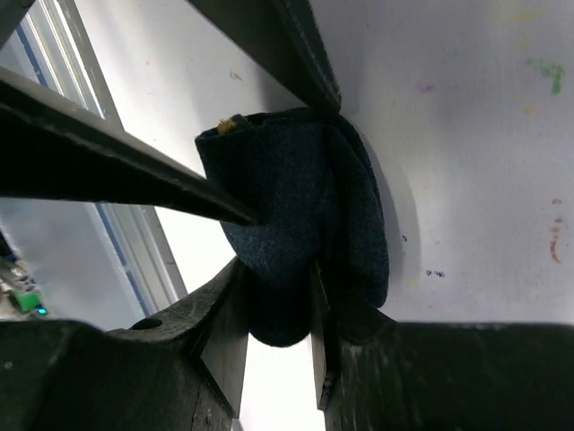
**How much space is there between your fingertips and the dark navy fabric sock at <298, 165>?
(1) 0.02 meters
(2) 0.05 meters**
2

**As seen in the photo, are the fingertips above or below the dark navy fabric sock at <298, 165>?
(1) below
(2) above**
1

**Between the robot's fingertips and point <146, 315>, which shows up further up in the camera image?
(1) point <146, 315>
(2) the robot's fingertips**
2

